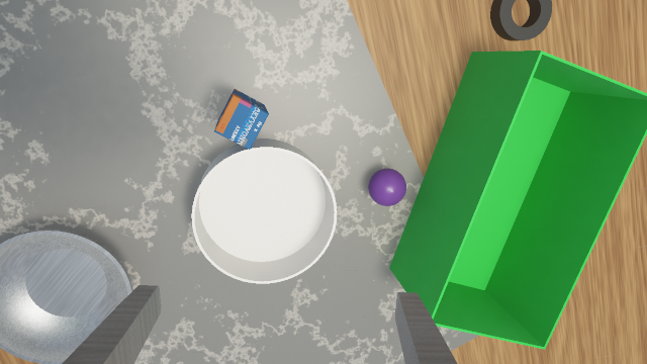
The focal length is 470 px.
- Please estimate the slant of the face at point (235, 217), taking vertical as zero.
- 90 degrees
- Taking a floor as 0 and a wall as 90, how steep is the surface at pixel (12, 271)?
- 36 degrees
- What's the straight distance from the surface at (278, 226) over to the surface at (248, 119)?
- 15 centimetres
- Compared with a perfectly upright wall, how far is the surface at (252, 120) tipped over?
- 90 degrees
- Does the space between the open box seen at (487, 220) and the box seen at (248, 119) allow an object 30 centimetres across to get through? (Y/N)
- N
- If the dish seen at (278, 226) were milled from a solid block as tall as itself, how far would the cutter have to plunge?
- 4 centimetres
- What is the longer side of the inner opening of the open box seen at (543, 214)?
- 25 centimetres
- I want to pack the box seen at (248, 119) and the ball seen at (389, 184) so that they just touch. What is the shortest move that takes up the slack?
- 13 centimetres
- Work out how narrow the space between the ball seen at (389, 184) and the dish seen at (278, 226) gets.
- 4 centimetres
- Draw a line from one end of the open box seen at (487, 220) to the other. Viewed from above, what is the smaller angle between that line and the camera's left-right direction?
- 71 degrees
